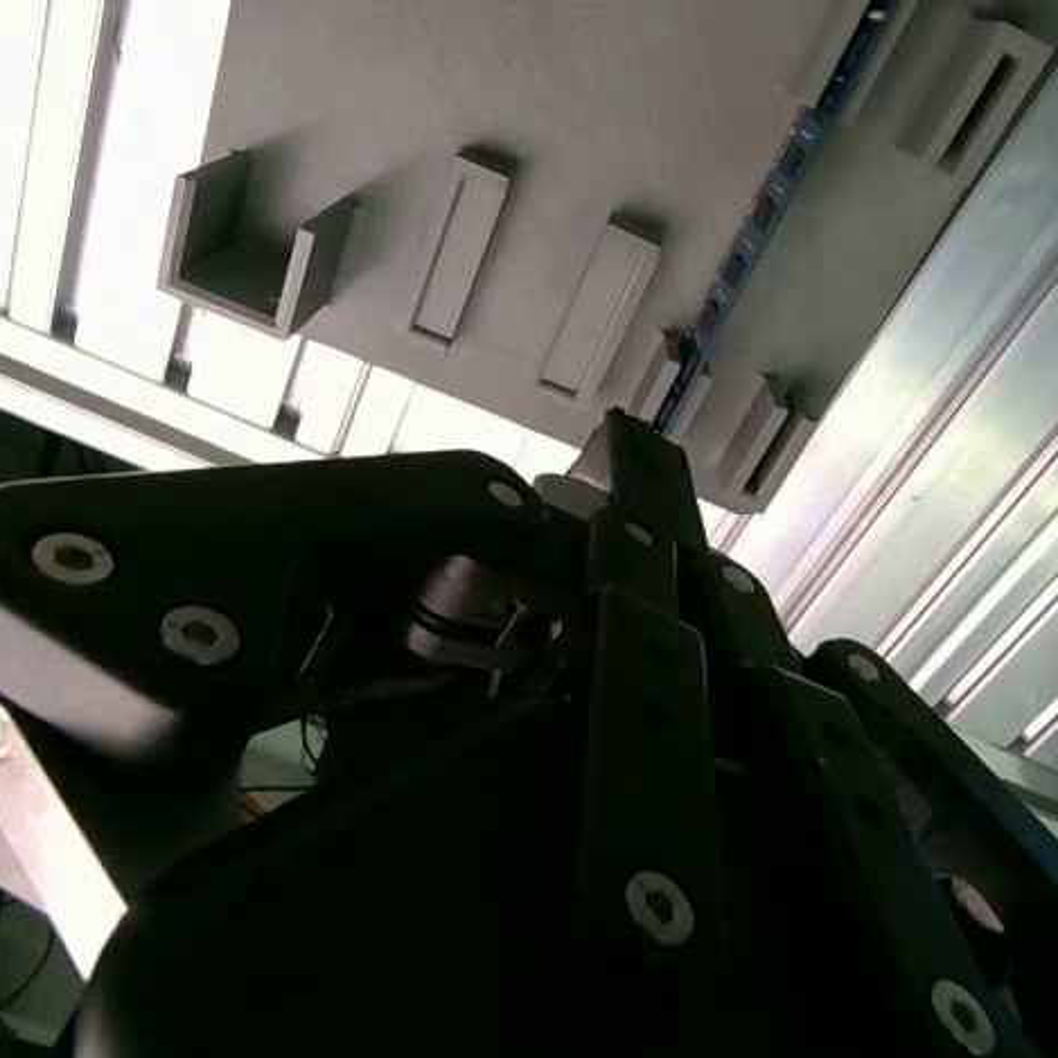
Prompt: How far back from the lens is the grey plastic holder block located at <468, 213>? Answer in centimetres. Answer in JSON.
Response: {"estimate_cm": 26}

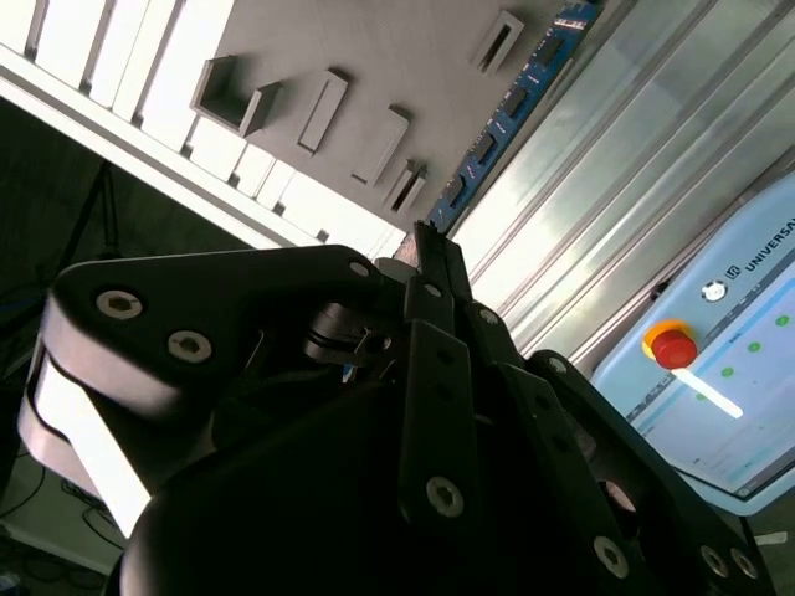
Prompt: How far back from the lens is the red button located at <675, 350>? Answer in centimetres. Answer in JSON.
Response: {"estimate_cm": 36}

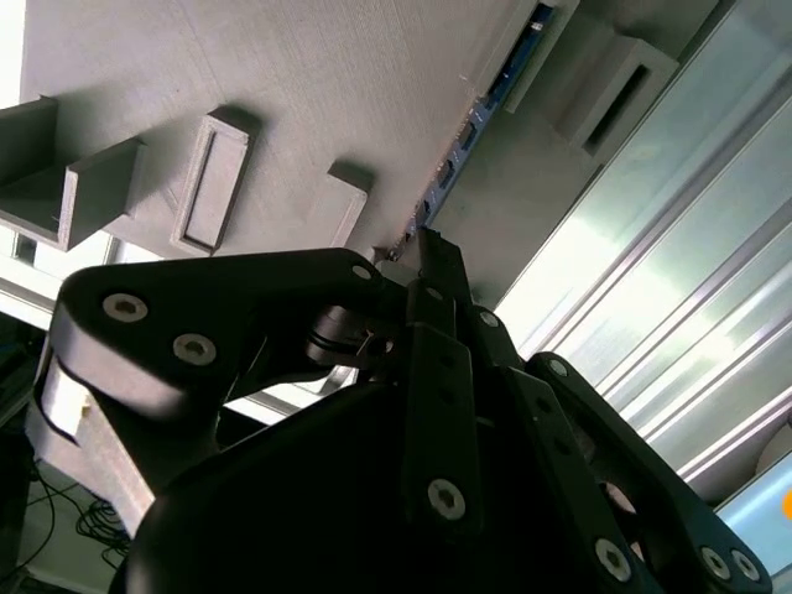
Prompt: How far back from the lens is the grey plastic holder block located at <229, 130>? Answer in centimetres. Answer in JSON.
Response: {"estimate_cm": 17}

